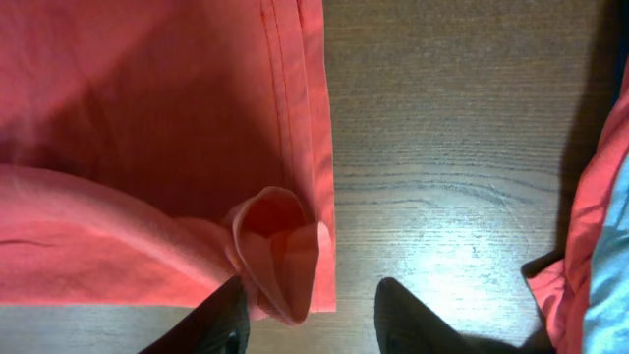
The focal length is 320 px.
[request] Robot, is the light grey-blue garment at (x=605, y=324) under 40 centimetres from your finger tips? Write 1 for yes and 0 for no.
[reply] 1
